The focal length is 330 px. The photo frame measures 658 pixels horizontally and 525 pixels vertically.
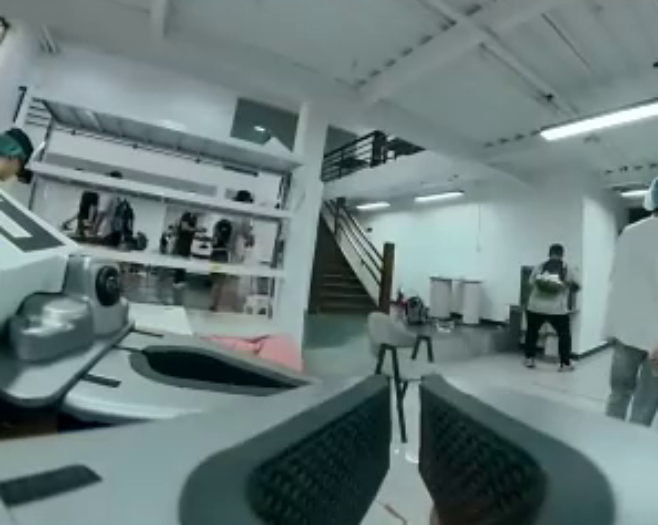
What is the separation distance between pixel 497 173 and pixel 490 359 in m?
2.708

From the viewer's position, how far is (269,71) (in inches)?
112.42

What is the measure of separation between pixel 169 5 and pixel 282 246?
221.5 centimetres

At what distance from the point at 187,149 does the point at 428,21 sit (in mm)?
2143

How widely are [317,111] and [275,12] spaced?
103.5 centimetres

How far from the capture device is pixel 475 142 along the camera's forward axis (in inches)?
158.86

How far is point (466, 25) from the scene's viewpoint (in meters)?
1.861

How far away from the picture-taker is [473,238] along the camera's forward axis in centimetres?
524.4

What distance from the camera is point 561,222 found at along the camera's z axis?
4122 mm

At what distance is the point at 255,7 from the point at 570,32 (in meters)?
2.437

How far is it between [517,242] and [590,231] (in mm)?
1164

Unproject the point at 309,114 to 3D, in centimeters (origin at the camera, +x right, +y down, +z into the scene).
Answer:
(-23.1, -140.5, 304.7)

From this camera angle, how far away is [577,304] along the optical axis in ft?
12.813

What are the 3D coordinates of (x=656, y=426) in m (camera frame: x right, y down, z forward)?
(2.409, 1.414, 1.734)

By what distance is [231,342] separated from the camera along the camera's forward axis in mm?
1137

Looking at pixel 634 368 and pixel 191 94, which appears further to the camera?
pixel 191 94

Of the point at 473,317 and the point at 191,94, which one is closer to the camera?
the point at 473,317

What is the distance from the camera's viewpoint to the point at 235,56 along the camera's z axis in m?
2.720

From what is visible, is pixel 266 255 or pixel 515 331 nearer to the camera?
pixel 266 255

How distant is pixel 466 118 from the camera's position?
344.4cm

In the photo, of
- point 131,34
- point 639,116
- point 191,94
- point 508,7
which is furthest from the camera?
point 191,94

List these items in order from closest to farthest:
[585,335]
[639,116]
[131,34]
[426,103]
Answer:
[639,116], [131,34], [426,103], [585,335]

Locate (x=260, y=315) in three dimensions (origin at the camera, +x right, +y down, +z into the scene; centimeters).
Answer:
(-63.5, 49.1, 316.9)
